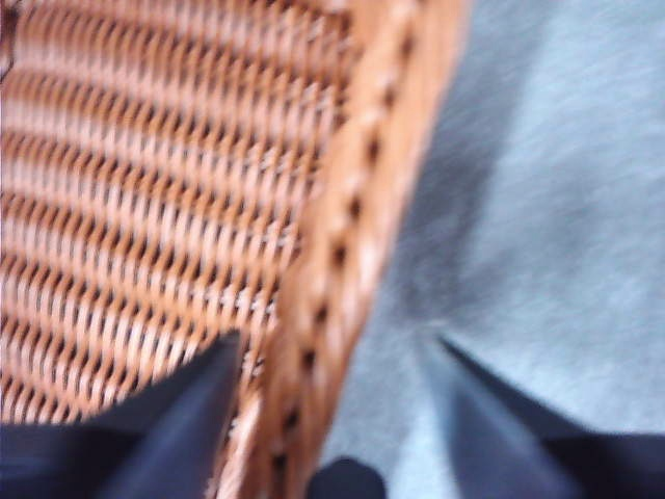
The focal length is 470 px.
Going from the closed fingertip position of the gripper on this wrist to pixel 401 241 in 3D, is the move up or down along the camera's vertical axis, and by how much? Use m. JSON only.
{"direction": "up", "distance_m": 0.028}

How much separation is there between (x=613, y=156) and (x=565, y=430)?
0.278 feet

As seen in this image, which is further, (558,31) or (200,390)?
(558,31)

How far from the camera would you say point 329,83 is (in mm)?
144

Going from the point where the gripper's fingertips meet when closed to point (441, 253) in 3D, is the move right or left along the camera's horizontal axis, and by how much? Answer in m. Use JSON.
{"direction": "right", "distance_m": 0.031}

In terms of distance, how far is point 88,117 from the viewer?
0.17 m

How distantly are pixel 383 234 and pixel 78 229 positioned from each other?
0.13 m

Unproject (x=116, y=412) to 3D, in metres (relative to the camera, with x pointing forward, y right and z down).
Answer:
(0.083, -0.039, 0.029)

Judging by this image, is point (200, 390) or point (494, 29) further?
point (494, 29)

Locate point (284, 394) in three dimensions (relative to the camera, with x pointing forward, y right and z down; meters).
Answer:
(0.100, -0.012, 0.031)

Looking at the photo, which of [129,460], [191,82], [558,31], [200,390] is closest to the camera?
[129,460]

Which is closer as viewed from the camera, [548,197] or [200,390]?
[200,390]

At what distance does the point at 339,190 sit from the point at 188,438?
2.26 inches

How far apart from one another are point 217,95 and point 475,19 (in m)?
0.08

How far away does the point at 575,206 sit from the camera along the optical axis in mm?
135

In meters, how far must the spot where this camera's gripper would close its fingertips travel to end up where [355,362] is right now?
0.02

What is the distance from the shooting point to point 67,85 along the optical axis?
6.56 inches

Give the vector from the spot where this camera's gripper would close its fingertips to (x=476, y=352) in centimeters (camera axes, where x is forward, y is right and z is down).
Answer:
(1.0, 4.2, 0.6)

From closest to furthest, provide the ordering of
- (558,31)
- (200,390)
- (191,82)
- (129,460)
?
(129,460), (200,390), (558,31), (191,82)

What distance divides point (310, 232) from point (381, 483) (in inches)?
3.34

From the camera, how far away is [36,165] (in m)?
0.17

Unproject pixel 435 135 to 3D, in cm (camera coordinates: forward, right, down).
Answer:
(14.3, 2.9, -3.4)

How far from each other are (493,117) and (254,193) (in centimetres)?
7.7

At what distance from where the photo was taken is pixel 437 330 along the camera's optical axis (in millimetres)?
146

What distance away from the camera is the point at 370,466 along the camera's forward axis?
15.4 cm

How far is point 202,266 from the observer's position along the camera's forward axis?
0.16 m

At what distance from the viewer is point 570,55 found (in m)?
0.13
